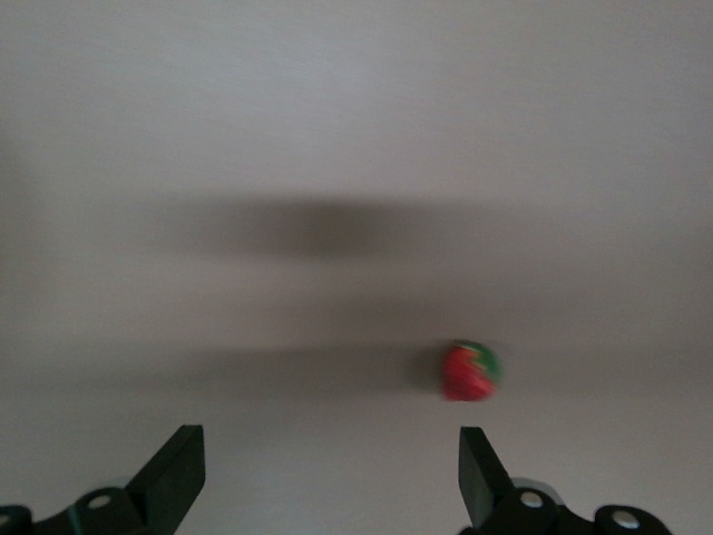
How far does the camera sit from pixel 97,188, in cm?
Pixel 97,188 sits about 20.9 cm away.
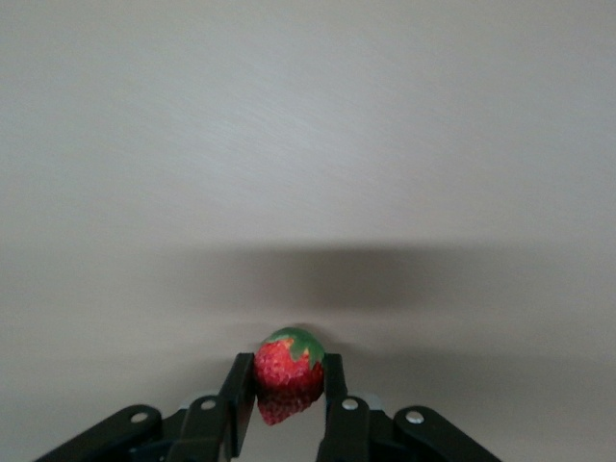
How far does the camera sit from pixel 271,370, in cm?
Pixel 271,370 sits about 14.1 cm away.
